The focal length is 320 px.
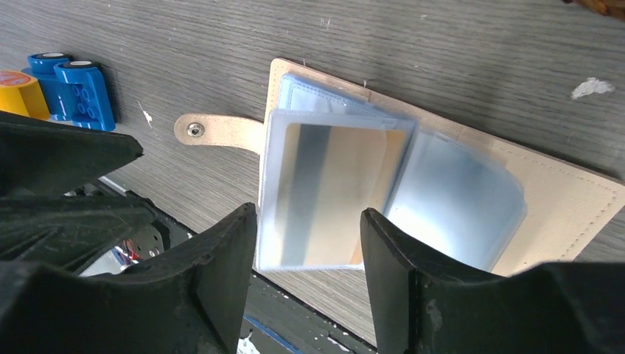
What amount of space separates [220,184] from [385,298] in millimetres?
175

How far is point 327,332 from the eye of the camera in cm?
24.6

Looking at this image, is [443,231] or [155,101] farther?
[155,101]

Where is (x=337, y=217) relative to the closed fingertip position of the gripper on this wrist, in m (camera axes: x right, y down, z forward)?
(0.015, 0.002, 0.005)

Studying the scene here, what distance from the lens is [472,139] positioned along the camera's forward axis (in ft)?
0.430

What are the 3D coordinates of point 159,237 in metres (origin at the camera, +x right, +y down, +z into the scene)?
(-0.159, 0.060, 0.325)

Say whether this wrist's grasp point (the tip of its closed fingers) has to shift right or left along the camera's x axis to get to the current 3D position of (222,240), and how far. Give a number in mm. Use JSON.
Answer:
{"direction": "left", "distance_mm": 26}

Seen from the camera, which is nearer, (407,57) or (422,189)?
(407,57)

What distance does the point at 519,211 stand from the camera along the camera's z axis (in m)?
0.134

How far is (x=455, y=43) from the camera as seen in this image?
4.84 inches

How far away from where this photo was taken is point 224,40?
0.186 meters

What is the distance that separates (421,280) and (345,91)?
10.8 centimetres

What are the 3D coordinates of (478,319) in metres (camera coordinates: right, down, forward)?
(0.026, 0.023, 0.051)

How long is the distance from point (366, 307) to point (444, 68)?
0.155 meters

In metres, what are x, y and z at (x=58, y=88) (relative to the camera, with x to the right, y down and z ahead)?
(-0.215, -0.075, 0.265)

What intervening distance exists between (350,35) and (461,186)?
0.280ft

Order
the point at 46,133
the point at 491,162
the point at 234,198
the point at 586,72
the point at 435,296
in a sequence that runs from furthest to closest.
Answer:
the point at 234,198, the point at 46,133, the point at 491,162, the point at 586,72, the point at 435,296

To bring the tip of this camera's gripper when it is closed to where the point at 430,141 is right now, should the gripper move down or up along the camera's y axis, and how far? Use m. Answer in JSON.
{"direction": "up", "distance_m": 0.033}

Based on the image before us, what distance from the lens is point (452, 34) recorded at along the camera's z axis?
0.122 meters

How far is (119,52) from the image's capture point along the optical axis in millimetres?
249

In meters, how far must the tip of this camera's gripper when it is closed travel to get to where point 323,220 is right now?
0.009

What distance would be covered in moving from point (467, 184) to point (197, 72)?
6.95 inches

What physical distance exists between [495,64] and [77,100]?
0.313 metres

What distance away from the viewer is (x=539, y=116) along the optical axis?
0.118 metres

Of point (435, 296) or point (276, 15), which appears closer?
point (435, 296)

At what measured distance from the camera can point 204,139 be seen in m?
0.201

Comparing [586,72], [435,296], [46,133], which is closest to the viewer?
[435,296]
